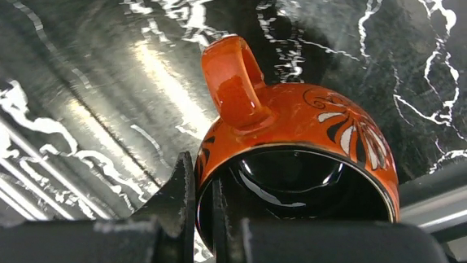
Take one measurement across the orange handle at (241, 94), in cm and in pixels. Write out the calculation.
Real size ≈ 3.1 cm
Opposite edges: (218, 41), (254, 124)
Size in pixels = √((254 − 218)² + (124 − 41)²) = 90 px
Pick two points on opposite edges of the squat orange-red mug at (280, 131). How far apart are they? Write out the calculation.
Real size ≈ 6.7 cm
Opposite edges: (205, 137), (374, 124)
Size in pixels = √((374 − 205)² + (137 − 124)²) = 169 px
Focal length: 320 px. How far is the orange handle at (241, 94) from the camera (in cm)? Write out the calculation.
Depth = focal length × real size / size in pixels = 320 × 3.1 / 90 = 11.0 cm
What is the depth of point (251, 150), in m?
0.107
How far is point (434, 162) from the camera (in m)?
0.208
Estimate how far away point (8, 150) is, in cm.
24.3
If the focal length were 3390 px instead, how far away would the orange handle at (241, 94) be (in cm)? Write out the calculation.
Depth = focal length × real size / size in pixels = 3390 × 3.1 / 90 = 116.8 cm
